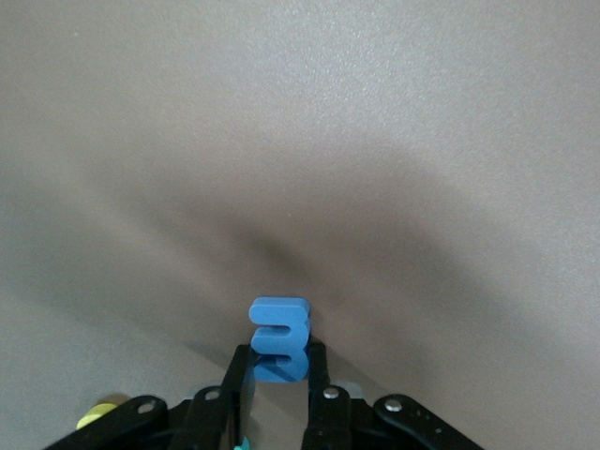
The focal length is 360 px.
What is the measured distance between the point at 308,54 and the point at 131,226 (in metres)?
0.100

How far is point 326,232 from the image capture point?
14.5 cm

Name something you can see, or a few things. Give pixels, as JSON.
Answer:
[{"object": "yellow letter", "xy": [98, 412]}]

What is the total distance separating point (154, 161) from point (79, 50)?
0.049 m

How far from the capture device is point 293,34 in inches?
5.06

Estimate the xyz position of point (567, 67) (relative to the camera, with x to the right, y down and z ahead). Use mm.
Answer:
(90, -55, 122)

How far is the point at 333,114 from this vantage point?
0.134 meters

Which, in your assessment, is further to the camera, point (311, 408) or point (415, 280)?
point (415, 280)

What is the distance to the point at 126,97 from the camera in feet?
0.460

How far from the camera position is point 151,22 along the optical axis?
0.132 metres

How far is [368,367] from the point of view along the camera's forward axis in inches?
6.22

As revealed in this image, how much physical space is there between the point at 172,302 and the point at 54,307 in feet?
0.191

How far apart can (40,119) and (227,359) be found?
128mm

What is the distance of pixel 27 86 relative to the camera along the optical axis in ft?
0.470

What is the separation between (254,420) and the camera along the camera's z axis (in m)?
0.171

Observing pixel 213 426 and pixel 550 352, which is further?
pixel 550 352

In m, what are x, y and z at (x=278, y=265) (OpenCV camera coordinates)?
(-0.010, 0.015, 0.151)

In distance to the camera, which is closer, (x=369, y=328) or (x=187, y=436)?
(x=187, y=436)
